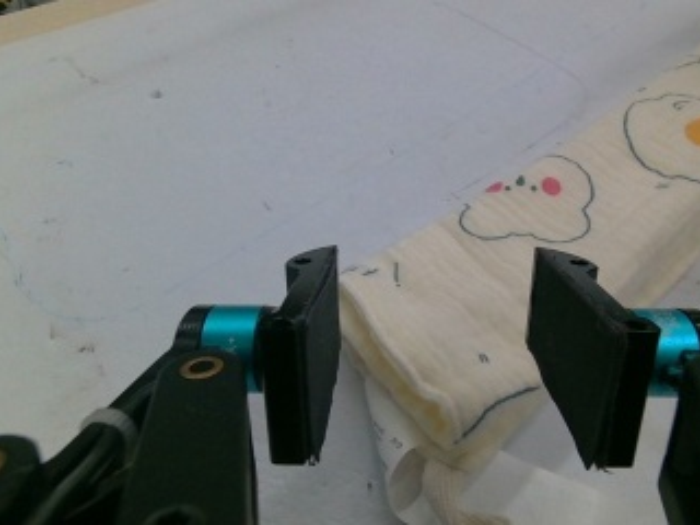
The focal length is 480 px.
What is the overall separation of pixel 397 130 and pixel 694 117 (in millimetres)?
137

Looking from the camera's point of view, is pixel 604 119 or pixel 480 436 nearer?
pixel 480 436

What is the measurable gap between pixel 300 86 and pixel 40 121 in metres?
0.13

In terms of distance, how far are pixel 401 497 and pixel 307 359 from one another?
3.17 inches

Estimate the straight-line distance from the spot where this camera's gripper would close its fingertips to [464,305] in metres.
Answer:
0.04

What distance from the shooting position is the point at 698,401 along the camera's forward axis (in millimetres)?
59

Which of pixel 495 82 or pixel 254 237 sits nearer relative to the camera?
pixel 254 237

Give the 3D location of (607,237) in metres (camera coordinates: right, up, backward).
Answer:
(0.091, 0.009, -0.160)

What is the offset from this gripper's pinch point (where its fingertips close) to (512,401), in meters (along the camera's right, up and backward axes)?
(0.027, -0.031, -0.017)

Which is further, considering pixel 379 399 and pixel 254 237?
pixel 254 237

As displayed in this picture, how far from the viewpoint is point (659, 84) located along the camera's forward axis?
222 mm

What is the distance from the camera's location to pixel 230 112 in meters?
0.24

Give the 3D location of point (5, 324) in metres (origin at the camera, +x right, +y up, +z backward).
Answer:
(-0.119, -0.022, -0.175)

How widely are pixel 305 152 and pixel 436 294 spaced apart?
4.27 inches

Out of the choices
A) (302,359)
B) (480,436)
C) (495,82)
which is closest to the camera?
(302,359)

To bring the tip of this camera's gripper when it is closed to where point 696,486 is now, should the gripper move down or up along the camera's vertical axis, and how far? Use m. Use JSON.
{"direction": "down", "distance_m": 0.023}

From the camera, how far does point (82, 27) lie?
0.962ft

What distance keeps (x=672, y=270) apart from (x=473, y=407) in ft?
0.36

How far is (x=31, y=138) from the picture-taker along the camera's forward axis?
0.23m

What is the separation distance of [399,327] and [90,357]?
4.16 inches

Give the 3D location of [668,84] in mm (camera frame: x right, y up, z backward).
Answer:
(158, 89, -221)

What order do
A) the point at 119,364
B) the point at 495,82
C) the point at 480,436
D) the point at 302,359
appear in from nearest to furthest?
1. the point at 302,359
2. the point at 480,436
3. the point at 119,364
4. the point at 495,82

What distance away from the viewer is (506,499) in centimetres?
13.7

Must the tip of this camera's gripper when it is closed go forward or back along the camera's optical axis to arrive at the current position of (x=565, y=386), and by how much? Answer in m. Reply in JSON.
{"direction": "back", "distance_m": 0.028}

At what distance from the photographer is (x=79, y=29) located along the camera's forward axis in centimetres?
29.2

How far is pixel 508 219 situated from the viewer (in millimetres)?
171

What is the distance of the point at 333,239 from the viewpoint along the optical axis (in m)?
0.20
